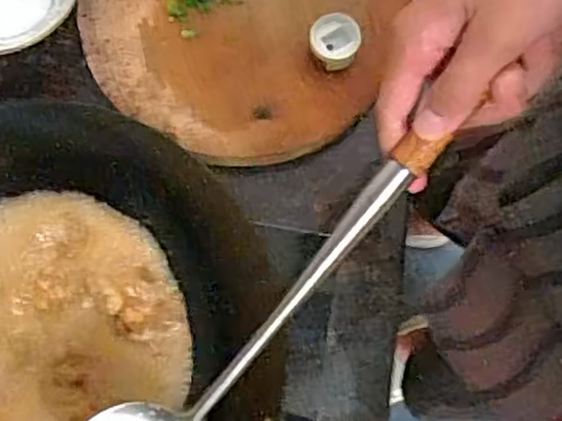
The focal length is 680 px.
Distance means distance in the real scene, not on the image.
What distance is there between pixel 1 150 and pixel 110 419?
42.4cm

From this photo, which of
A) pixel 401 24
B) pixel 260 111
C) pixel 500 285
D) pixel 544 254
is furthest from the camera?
pixel 260 111

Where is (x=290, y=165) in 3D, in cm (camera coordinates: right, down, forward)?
(0.9, -4.9, 73.3)

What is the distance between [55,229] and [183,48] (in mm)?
240

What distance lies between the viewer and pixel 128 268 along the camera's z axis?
23.09 inches

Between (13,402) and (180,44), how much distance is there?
1.254ft

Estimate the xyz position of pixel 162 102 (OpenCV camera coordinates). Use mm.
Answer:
(-122, -111, 686)

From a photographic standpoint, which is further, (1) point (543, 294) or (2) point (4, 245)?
(2) point (4, 245)

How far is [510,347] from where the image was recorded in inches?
22.07

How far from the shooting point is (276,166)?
0.732 metres

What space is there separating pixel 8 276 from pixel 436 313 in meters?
0.381

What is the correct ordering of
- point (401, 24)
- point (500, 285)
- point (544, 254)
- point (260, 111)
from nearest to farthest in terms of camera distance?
1. point (401, 24)
2. point (544, 254)
3. point (500, 285)
4. point (260, 111)

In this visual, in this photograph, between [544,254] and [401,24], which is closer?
[401,24]

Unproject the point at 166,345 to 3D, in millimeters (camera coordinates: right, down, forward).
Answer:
(-97, 113, 577)

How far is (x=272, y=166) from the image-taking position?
73.1cm

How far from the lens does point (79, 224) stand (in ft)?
1.932

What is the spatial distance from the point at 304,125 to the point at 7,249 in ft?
1.017

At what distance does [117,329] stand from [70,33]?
1.171ft

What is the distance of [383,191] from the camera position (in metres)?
0.382

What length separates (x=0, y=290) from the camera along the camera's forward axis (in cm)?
57.7

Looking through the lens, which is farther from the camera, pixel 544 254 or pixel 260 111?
pixel 260 111

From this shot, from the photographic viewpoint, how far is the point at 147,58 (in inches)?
27.36

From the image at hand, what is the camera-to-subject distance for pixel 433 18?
34.6 cm
